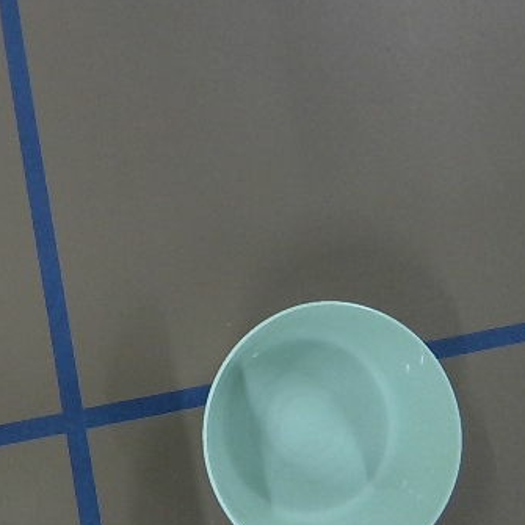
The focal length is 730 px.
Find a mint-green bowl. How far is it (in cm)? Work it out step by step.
Pixel: (333, 422)
Edge pixels: (204, 438), (459, 438)
Size in the image = 459 − 204 = 255 px
Real size ≈ 11.8 cm
Depth = focal length × real size ÷ size in the image = 730 × 11.8 ÷ 255 = 33.8 cm
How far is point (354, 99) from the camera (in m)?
0.395
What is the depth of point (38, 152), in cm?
37.4
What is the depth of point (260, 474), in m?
0.367
